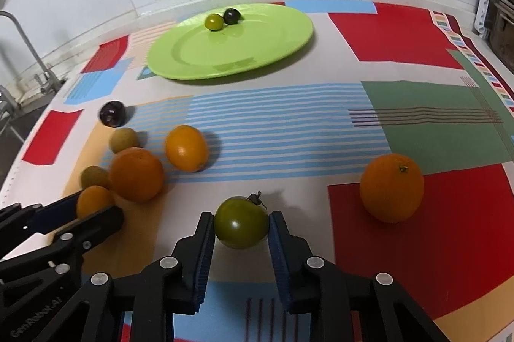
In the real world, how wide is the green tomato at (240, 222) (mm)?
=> around 27 mm
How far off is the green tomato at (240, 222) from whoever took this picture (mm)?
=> around 109 mm
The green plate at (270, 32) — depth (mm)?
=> around 276 mm
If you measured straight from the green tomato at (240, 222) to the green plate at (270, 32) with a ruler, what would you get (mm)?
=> around 260 mm
